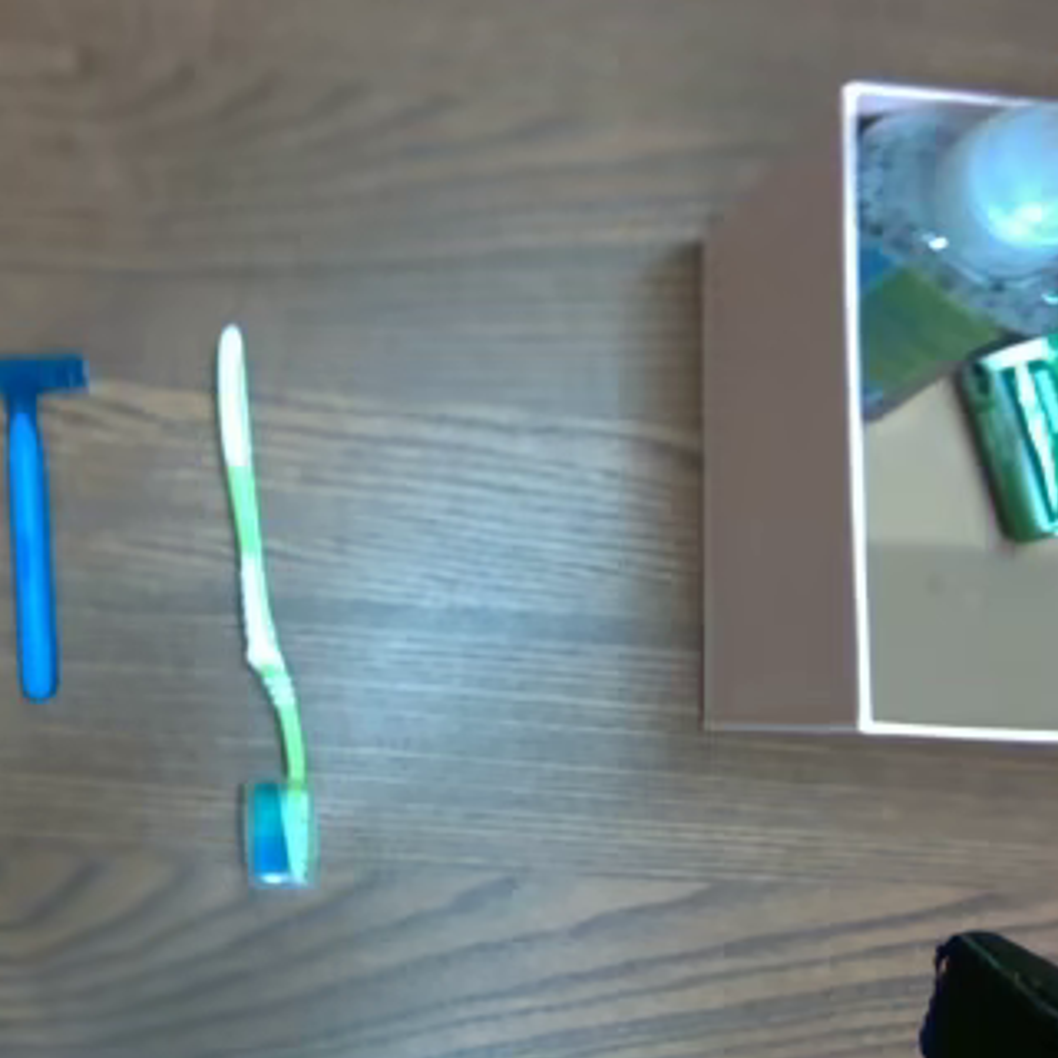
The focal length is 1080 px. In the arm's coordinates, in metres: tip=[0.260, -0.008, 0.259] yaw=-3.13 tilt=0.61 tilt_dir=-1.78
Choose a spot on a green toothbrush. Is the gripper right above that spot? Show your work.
Green toothbrush: pixel (279, 801)
Where the gripper would land: (288, 795)
Error right in the picture ≈ -0.003 m
Error up in the picture ≈ -0.002 m
Picture right, in the arm's axes = (cos(yaw), sin(yaw)) = (cos(-3.13), sin(-3.13)) = (-1.000, -0.012)
Picture up, in the arm's axes = (-sin(yaw), cos(yaw)) = (0.012, -1.000)
Move = error right × picture right + error up × picture up = -0.003 × (-1.000, -0.012) + (-0.002) × (0.012, -1.000) = (0.003, 0.002) m
Goal = tip + move = (0.260, -0.008) + (0.003, 0.002) = (0.263, -0.006) m
Distance to move = √(0.003² + 0.002²) = 0.004 m
Lined up (within 0.02 m)? 0.004 < 0.02, so yes
